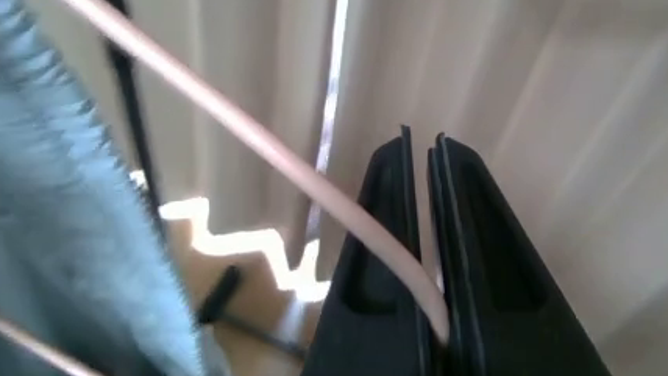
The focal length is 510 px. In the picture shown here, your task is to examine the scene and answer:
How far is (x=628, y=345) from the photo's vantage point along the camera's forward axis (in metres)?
1.013

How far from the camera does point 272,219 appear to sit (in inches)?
42.41

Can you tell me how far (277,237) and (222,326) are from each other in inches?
8.72

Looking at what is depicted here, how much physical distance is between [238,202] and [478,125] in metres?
0.544

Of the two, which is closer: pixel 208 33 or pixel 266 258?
pixel 208 33

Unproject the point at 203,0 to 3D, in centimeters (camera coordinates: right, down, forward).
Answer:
(-18.2, -26.5, 72.8)

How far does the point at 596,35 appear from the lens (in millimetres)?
568

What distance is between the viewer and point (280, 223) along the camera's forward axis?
1083 millimetres

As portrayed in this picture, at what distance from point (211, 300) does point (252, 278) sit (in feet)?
0.330

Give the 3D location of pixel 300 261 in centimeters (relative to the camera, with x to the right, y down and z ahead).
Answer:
(-7.2, 16.3, 114.7)

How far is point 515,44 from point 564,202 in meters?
0.306

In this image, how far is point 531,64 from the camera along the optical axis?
0.628 metres

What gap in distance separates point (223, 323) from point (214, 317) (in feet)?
0.082

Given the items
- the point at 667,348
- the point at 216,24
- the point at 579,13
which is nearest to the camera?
the point at 579,13

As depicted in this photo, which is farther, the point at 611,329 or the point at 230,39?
the point at 611,329

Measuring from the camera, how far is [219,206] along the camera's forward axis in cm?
111.2

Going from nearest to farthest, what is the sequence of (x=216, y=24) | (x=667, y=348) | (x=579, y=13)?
1. (x=579, y=13)
2. (x=216, y=24)
3. (x=667, y=348)

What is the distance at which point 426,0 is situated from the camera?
613 mm

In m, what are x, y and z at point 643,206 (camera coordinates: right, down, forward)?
(0.482, 0.030, 0.743)

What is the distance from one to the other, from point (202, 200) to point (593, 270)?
0.802 m

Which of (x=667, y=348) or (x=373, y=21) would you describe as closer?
(x=373, y=21)

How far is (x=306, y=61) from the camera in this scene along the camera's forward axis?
0.750 metres

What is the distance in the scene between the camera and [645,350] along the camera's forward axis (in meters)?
0.999
